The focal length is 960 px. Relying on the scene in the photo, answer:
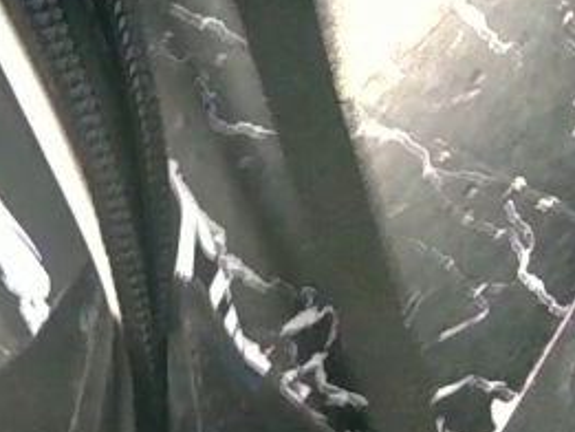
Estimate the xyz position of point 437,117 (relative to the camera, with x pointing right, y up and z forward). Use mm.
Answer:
(45, 30, 301)

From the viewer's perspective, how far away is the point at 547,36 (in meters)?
0.301

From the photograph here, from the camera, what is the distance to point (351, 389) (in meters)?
0.318

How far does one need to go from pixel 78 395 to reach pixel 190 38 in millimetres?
200

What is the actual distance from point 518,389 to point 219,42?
15.0 cm

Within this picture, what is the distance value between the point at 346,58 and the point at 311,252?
0.200 ft

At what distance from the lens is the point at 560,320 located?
325mm

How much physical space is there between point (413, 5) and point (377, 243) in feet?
0.243

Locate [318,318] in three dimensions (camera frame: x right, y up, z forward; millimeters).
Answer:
(9, -32, 310)

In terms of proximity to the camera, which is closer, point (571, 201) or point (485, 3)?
point (485, 3)

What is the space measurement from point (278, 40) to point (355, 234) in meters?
0.065

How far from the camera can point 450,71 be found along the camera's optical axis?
298 millimetres

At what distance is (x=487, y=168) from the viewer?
308mm

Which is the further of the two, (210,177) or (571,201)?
(571,201)

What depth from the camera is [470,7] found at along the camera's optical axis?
29.5 cm

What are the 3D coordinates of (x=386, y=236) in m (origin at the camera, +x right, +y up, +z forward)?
(0.030, -0.006, 0.307)

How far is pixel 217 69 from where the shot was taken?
28.6 cm

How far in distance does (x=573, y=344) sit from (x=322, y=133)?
0.368 ft

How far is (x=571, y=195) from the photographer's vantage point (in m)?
0.315

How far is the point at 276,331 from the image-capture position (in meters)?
0.309
